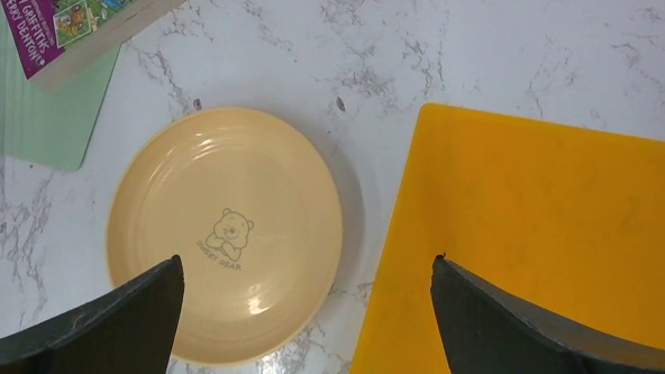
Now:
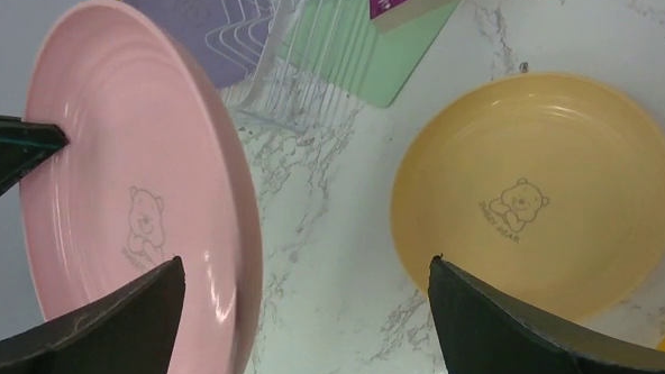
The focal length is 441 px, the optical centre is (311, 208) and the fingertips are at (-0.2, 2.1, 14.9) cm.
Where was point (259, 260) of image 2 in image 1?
out of view
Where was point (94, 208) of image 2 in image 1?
out of view
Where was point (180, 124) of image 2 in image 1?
out of view
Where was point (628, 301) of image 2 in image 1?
[336, 290]
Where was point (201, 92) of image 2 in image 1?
out of view
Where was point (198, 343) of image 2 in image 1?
out of view
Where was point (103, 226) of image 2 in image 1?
out of view
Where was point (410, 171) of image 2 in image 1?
[120, 232]
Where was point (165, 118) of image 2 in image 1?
out of view
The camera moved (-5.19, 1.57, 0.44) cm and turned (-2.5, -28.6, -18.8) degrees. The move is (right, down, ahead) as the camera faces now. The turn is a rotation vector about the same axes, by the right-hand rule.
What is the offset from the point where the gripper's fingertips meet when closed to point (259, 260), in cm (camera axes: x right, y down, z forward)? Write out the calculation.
In image 1: out of view, so can't triangulate
Depth: about 15.3 cm
Right of the camera = (x - centre x) * depth / focal length = (259 - 311) * 15.3 / 441 = -1.8 cm
Down from the camera = (y - centre y) * depth / focal length = (260 - 208) * 15.3 / 441 = 1.8 cm
From the fingertips = (right, down, depth) - fingertips = (-1.8, 1.8, 15.3) - (-0.2, 2.1, 14.9) = (-1.6, -0.3, 0.4) cm
Between the fingers? yes
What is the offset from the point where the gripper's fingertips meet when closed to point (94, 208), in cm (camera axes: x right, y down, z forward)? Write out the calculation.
In image 1: out of view, so can't triangulate
Depth: about 24.6 cm
Right of the camera = (x - centre x) * depth / focal length = (94 - 311) * 24.6 / 441 = -12.1 cm
Down from the camera = (y - centre y) * depth / focal length = (208 - 208) * 24.6 / 441 = 0.0 cm
From the fingertips = (right, down, depth) - fingertips = (-12.1, 0.0, 24.6) - (-0.2, 2.1, 14.9) = (-11.9, -2.1, 9.7) cm
Between the fingers? no
